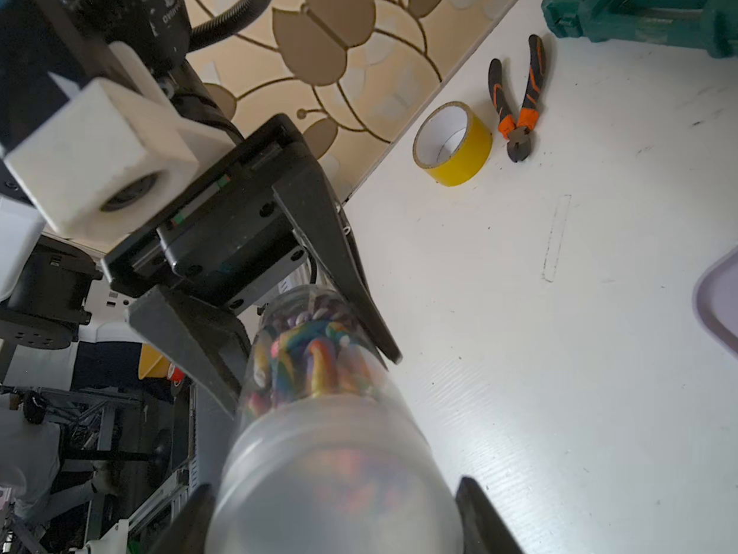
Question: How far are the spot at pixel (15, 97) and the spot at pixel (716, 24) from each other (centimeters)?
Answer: Roughly 47.3 cm in a straight line.

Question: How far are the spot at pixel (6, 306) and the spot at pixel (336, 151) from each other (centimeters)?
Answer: Roughly 53.6 cm in a straight line.

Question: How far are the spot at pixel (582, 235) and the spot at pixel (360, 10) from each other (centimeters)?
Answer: Roughly 42.7 cm in a straight line.

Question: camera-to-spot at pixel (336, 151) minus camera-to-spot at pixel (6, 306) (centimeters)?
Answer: 39.7 cm farther.

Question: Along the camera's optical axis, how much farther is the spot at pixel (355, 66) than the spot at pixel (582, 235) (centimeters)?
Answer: It's 22.0 cm deeper.

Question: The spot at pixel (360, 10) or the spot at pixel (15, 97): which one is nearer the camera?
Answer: The spot at pixel (15, 97), it seems.

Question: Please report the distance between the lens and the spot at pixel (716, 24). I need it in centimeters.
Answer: It's 35.6 cm away.

